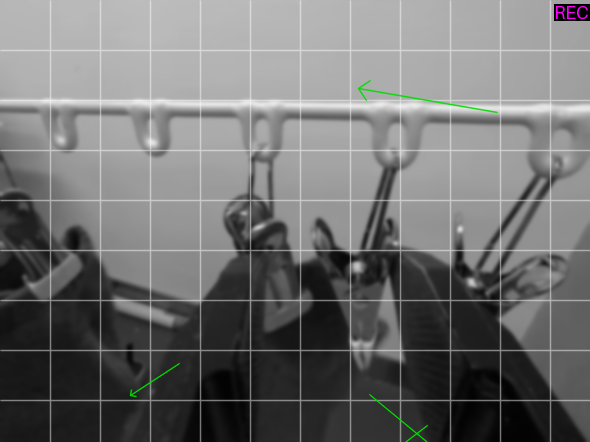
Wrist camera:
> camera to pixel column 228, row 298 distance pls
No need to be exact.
It's 7cm away.
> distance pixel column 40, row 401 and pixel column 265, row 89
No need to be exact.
Straight line: 61cm.
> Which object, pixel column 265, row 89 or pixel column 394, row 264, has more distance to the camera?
Pixel column 265, row 89.
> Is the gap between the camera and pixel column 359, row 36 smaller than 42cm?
no
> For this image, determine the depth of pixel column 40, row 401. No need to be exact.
About 16cm from the camera.
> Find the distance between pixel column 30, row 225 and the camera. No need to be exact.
Somewhere near 15cm.
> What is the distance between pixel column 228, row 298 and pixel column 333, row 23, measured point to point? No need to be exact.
About 61cm.
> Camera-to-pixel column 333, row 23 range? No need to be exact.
58cm.
